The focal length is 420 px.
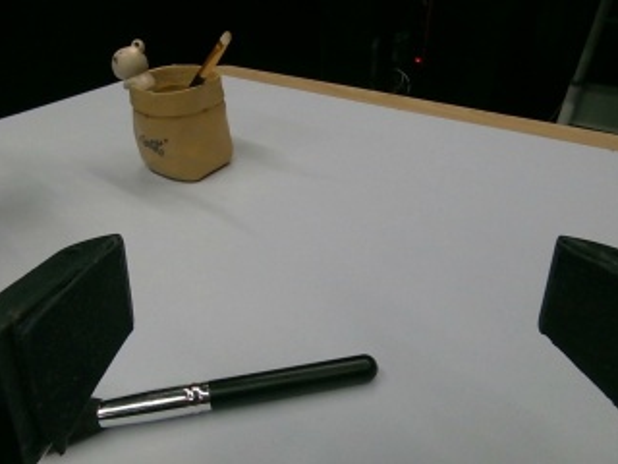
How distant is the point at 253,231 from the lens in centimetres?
28.9

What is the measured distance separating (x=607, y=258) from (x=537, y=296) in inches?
6.66

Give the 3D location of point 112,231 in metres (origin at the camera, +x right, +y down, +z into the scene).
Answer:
(-0.140, -0.001, 0.295)

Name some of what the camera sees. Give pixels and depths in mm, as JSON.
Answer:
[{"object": "makeup brush", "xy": [236, 387], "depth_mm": 177}]

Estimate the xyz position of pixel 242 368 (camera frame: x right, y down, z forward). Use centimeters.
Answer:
(-3.2, 6.5, 19.8)

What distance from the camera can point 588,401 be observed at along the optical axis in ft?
0.584

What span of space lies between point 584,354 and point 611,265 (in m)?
0.018

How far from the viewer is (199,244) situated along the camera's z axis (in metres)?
0.279

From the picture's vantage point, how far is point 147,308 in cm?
23.2

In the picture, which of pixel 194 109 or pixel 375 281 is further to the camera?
pixel 194 109

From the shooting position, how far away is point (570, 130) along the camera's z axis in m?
0.446

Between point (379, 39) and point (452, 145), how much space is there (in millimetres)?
1504

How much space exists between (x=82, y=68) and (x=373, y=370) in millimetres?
1066

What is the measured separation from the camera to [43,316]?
59mm

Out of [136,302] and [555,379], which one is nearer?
[555,379]

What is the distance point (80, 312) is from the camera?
69mm

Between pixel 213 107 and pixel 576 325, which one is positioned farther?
pixel 213 107

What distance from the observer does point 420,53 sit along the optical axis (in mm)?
1928
